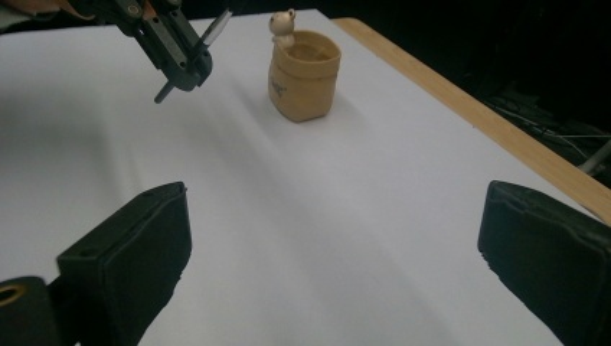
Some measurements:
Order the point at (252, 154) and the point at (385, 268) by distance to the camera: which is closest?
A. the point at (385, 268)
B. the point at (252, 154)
A. the point at (385, 268)
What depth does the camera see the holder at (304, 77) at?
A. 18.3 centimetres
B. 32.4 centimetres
B. 32.4 centimetres
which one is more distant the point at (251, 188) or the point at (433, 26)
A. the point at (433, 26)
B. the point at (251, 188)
A. the point at (433, 26)
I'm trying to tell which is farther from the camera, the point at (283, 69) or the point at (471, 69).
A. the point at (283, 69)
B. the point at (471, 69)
B. the point at (471, 69)
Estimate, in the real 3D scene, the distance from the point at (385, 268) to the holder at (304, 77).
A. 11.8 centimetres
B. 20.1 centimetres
B. 20.1 centimetres
